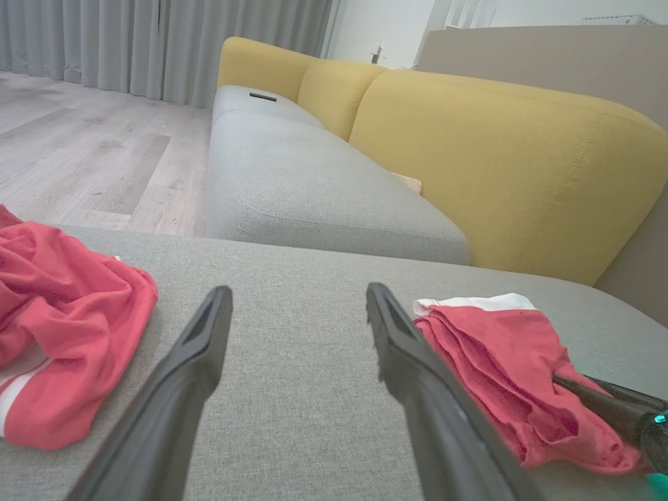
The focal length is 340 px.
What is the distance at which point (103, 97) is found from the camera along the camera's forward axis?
2.602 metres

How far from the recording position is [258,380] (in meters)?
0.224

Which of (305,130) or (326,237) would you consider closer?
(326,237)

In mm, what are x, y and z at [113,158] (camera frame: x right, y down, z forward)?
(-1045, -441, 1518)

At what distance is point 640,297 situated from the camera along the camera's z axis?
0.819 m

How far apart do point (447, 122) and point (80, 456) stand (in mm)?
1096

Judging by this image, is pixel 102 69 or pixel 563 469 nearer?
pixel 563 469

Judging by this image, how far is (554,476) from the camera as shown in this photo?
0.232 m

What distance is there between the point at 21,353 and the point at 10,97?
2819 mm

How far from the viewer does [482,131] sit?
90.0cm

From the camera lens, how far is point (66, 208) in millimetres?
1026

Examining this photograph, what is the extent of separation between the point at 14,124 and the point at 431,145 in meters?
1.994

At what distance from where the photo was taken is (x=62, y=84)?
268.7 centimetres

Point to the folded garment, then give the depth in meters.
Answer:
(499, 362), 0.252 meters

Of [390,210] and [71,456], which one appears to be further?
[390,210]

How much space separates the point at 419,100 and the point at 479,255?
61.1cm

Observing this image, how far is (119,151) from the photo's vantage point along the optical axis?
1.605m

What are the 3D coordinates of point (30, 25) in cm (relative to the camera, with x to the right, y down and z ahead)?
(-252.3, -190.0, 254.2)
